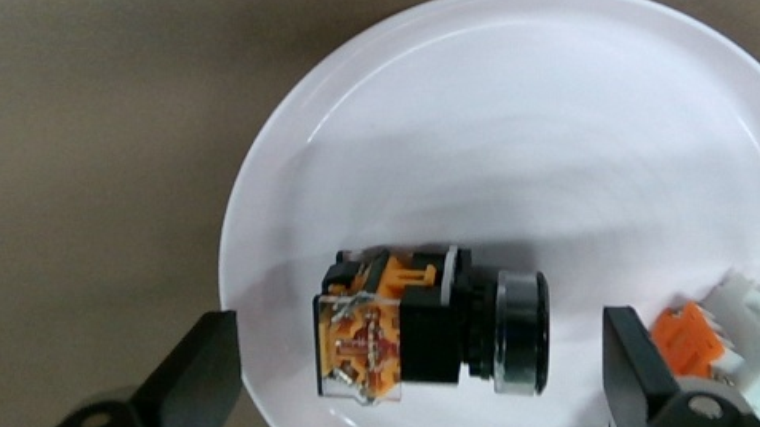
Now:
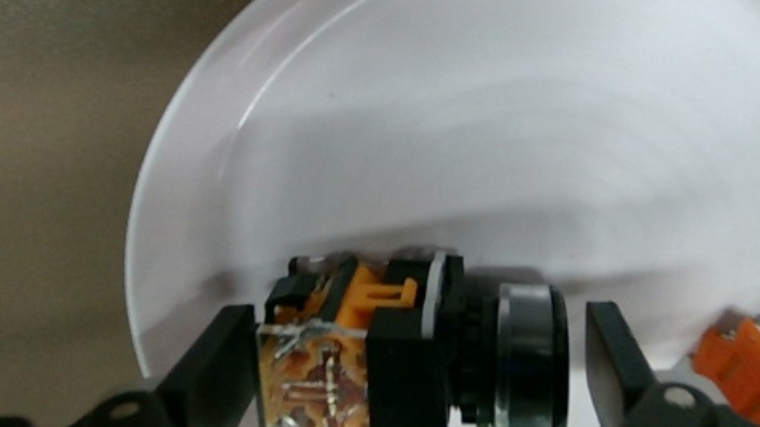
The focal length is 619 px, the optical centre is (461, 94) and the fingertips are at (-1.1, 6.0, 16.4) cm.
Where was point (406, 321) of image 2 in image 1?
[429, 295]
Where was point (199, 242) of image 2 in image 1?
[271, 237]
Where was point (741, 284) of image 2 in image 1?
[686, 274]
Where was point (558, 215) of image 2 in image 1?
[543, 218]
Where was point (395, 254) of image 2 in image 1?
[418, 248]
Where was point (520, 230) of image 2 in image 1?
[513, 229]
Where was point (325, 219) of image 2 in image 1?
[366, 219]
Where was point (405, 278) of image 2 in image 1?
[426, 264]
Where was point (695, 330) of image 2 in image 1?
[652, 311]
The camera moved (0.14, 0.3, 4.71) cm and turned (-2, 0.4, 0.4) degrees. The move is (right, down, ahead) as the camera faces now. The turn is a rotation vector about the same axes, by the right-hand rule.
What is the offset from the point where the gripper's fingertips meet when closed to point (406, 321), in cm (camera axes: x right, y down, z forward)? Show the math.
Same point in image 1: (429, 295)
Lens distortion: small
Corrected for the turn = (429, 295) rotated by (2, -0.4, -0.4) degrees = (426, 272)
Shift in y = 272 - 321 = -49 px
Pixels from centre = 272 - 94 = 178 px
Depth = (focal length × move down - pixels from centre × move ahead) / shift = (619 × 0.3 - 178 × 4.71) / (-49) = (185.7 - 838.38) / (-49) = -652.68 / (-49) = 13.3 cm
Right of the camera = (x - centre x) × depth / focal length = (406 - 461) × 13.3 / 619 = -1.2 cm
Down from the camera = (y - centre y) × depth / focal length = (321 - 94) × 13.3 / 619 = 4.9 cm
Offset = (right, down, depth) - fingertips = (-1.2, 4.9, 13.3) - (-1.1, 6.0, 16.4) = (-0.1, -1.1, -3.1) cm
Between the fingers? maybe
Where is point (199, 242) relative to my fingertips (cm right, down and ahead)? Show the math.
Same point in image 1: (271, 237)
Lens distortion: small
Corrected for the turn = (271, 237) rotated by (2, -0.4, -0.4) degrees = (269, 216)
Shift in x = 269 - 199 = 70 px
Pixels from centre = 269 - 461 = -192 px
Depth = (focal length × move right - pixels from centre × move ahead) / shift = (619 × 0.14 - (-192) × 4.71) / 70 = (86.66 - (-904.32)) / 70 = 990.98 / 70 = 14.2 cm
Right of the camera = (x - centre x) × depth / focal length = (199 - 461) × 14.2 / 619 = -6.0 cm
Down from the camera = (y - centre y) × depth / focal length = (242 - 94) × 14.2 / 619 = 3.4 cm
Offset = (right, down, depth) - fingertips = (-6.0, 3.4, 14.2) - (-1.1, 6.0, 16.4) = (-4.9, -2.6, -2.2) cm
Between the fingers? no
